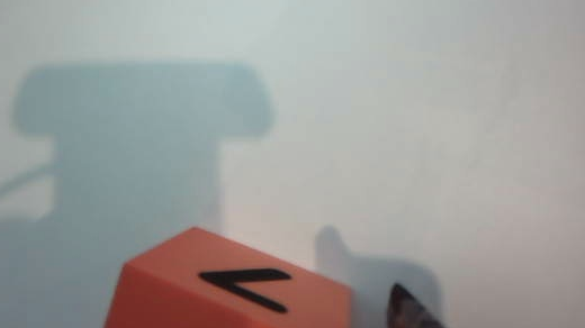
Q1. Teleop check — nudging the hand 2 cm forward, would it still be short of the coral block located at x=225, y=304? Answer yes or no.
A1. No.

Q2. How far is the coral block located at x=225, y=304 from the tool's pointing line, up or down, in the wrist camera image?
A2. Down by 0.9 cm.

Q3. How much do the fingers need to go left or right to get in line with the coral block located at x=225, y=304?
A3. Right by 0.7 cm.

